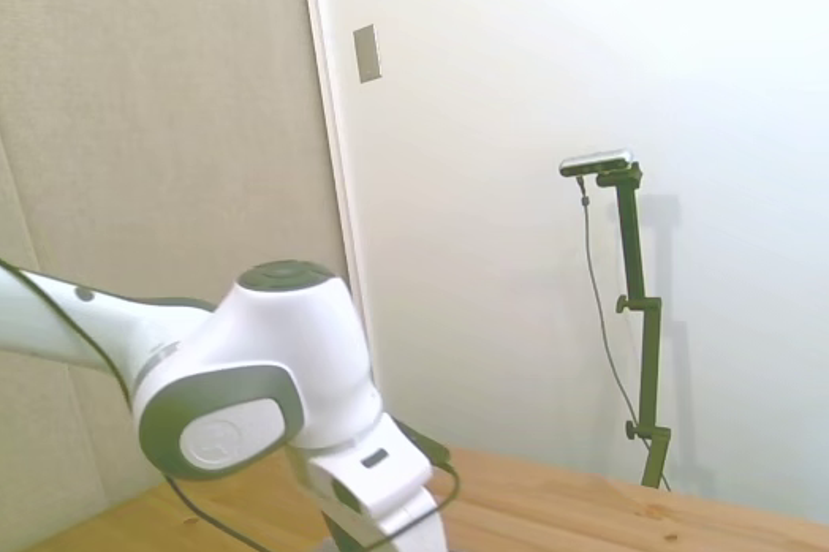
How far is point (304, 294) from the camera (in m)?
0.43
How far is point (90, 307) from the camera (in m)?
0.47
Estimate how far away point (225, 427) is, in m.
0.41
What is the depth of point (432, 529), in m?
0.48
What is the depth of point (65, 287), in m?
0.46
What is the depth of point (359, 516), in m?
0.52
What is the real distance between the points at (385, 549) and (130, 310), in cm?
28.2
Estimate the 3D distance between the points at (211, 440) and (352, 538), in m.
0.26
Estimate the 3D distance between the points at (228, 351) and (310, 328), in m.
0.06
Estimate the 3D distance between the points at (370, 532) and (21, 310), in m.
0.31
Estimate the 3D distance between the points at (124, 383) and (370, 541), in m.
0.24
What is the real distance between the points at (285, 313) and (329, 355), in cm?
4.5
